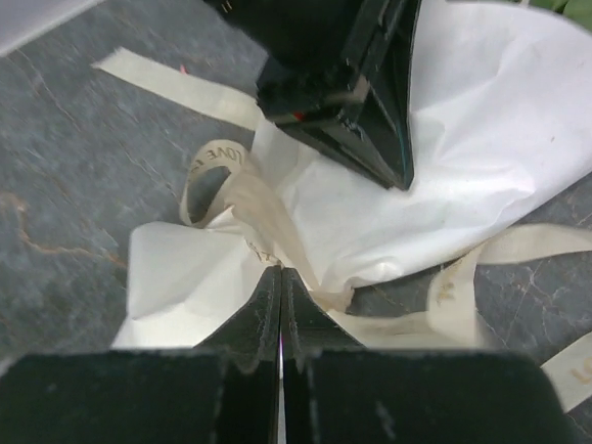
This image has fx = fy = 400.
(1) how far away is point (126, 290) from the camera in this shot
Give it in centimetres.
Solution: about 29.4 centimetres
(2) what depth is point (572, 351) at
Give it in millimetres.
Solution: about 253 millimetres
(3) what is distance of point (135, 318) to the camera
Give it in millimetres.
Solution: about 216 millimetres
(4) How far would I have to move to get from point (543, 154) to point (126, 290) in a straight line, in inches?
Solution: about 11.5 inches
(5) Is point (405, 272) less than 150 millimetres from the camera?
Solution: no
